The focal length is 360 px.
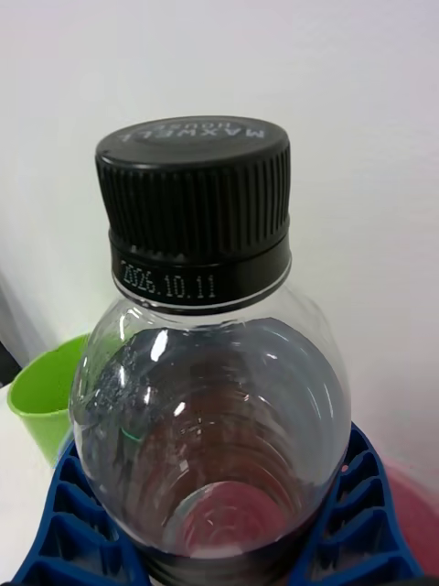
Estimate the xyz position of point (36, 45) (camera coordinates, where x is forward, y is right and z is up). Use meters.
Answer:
(0.356, -0.180, 0.251)

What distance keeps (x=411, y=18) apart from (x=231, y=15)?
94 mm

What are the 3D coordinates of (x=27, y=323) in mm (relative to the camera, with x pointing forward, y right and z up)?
(1093, -574, -85)

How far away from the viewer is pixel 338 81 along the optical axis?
0.162 m

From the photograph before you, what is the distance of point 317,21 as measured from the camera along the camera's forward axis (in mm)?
158

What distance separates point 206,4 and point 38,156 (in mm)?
369

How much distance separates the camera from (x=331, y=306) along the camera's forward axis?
0.724 ft

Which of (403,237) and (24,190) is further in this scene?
(24,190)

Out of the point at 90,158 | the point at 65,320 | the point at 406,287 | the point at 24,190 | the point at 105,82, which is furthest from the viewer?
the point at 65,320

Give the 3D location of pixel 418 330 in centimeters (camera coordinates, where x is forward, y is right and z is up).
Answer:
(18.6, 10.5, -1.8)

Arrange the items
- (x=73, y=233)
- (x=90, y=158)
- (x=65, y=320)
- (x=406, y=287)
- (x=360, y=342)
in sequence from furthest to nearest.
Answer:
(x=65, y=320), (x=73, y=233), (x=90, y=158), (x=360, y=342), (x=406, y=287)

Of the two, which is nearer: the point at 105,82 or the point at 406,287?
the point at 406,287

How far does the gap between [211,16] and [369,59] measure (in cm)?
9.9

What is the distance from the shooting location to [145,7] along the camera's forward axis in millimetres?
230

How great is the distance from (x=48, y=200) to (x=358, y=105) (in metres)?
0.482

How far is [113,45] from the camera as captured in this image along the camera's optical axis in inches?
10.54

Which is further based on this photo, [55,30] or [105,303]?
[105,303]

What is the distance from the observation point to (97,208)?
0.413 meters

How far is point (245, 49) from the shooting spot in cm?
18.9

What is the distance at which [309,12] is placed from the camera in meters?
0.159

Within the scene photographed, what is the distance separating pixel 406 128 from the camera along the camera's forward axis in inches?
5.92

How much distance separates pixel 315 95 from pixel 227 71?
6.1 centimetres

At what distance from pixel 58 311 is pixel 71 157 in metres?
0.467
